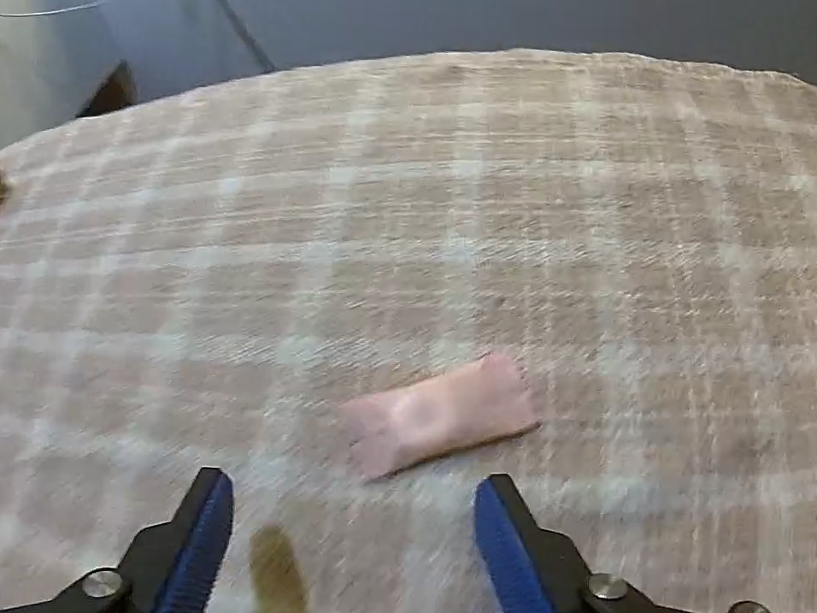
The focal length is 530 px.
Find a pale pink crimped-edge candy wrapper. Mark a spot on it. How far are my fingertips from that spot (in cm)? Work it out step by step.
Where the fingertips would meet: at (353, 492), depth ≈ 12.9 cm
Pale pink crimped-edge candy wrapper: at (475, 404), depth ≈ 13.2 cm
Ahead = object depth − fingertip depth = 13.2 − 12.9 = 0.3 cm
Right of the fingertips ≈ 3.1 cm
Down from the fingertips ≈ -2.2 cm
Total distance = √(ahead² + right² + down²) = √(0.3² + 3.1² + (-2.2)²) = 3.8 cm
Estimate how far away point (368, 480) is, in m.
0.134
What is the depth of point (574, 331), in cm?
14.0
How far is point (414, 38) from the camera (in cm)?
57.9
